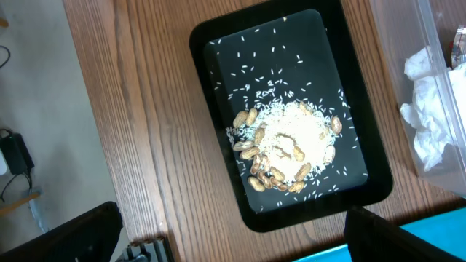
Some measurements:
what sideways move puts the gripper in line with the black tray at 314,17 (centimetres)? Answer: 11 cm to the right, more or less.
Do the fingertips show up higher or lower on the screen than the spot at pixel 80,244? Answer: The fingertips are higher in the photo.
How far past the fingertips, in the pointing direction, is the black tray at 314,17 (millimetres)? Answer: 281 mm or so.
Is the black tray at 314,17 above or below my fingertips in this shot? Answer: The black tray at 314,17 appears above the fingertips in the shot.
